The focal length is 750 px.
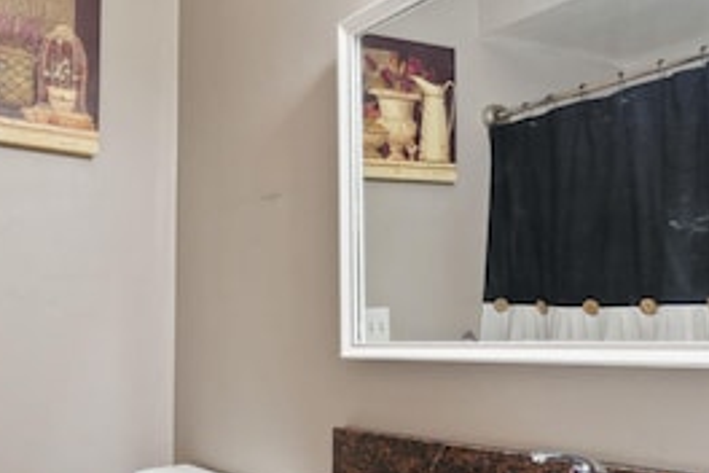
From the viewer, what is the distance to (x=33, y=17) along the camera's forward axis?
192 cm

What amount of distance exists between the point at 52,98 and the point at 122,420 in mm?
876

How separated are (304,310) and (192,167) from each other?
25.8 inches

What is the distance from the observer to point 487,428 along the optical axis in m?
1.24

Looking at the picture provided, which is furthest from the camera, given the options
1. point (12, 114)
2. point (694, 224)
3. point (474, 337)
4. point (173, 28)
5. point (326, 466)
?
point (173, 28)

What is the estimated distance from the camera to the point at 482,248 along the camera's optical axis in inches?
51.6

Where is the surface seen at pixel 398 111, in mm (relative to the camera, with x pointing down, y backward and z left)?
(-223, -1489, -68)

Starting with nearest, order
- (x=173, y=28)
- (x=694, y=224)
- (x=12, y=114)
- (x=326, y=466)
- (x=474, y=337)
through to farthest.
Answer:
(x=694, y=224) → (x=474, y=337) → (x=326, y=466) → (x=12, y=114) → (x=173, y=28)

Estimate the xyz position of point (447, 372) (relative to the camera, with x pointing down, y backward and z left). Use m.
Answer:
(0.24, -1.32, -0.15)

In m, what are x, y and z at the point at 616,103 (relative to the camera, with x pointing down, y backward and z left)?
(-0.17, -1.17, -0.35)

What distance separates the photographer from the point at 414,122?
1.46 metres

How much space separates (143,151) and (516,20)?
1155 millimetres

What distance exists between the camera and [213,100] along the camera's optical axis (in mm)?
2027

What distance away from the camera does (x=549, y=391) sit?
46.2 inches

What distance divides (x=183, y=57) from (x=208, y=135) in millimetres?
293

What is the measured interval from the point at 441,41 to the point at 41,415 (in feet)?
4.22

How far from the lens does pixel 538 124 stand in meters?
1.26

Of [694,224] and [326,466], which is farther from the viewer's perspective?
[326,466]

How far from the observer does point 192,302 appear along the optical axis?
6.62ft

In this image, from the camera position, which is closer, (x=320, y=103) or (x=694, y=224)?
(x=694, y=224)

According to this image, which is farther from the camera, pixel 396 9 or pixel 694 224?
pixel 396 9

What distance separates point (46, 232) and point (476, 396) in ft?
3.95

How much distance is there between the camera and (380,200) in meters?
1.50
